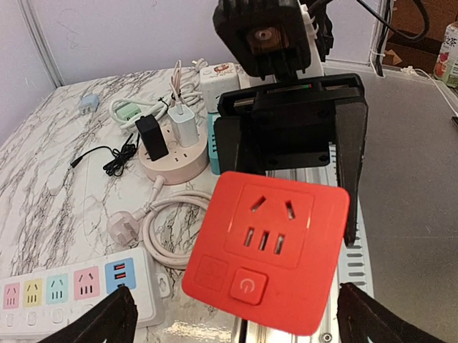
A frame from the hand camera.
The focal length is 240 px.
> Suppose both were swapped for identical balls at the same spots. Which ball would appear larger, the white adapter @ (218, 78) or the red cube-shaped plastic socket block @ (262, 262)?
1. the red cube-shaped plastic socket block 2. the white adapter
1
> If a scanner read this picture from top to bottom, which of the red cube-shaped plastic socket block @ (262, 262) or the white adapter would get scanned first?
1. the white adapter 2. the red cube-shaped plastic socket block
1
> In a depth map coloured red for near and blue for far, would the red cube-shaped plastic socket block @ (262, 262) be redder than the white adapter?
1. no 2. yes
2
